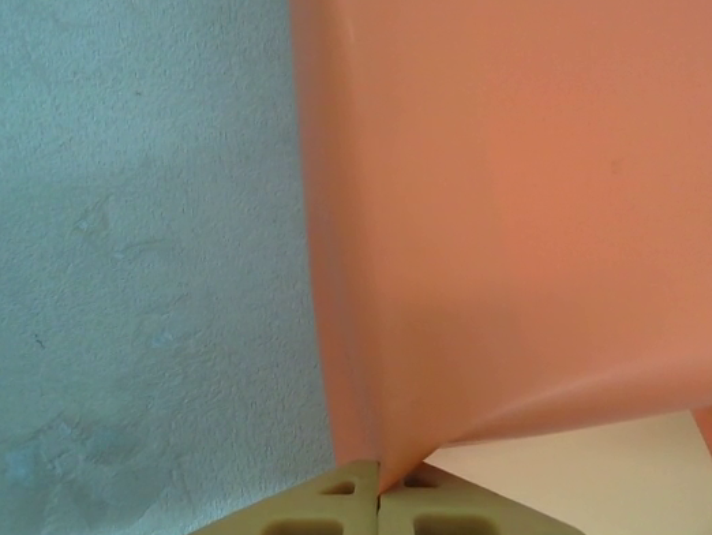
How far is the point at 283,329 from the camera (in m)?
0.140

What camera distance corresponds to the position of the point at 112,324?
137 millimetres

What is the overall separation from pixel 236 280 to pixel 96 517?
6.8cm

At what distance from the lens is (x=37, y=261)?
0.137m

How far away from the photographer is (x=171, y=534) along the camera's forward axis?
0.132 m

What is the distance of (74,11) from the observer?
14.6cm

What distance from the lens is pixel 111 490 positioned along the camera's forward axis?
0.432ft

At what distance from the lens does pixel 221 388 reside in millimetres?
137

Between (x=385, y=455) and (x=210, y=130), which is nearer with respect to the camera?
(x=385, y=455)

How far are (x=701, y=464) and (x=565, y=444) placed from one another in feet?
0.135

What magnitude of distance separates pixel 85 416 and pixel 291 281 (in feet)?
0.202

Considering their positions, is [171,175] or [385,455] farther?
[171,175]

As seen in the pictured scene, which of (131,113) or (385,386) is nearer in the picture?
(385,386)

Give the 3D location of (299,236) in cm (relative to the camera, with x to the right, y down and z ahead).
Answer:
(-1.5, -0.8, 14.4)

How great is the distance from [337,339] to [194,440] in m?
0.045

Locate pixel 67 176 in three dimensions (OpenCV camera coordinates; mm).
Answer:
(-75, -23, 140)

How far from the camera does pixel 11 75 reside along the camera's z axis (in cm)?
14.2

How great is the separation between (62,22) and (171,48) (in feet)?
0.094

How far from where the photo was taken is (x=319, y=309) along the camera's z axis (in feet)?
0.462

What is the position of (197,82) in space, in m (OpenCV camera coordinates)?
(-0.043, -0.050, 0.146)

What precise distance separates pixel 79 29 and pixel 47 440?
107 mm
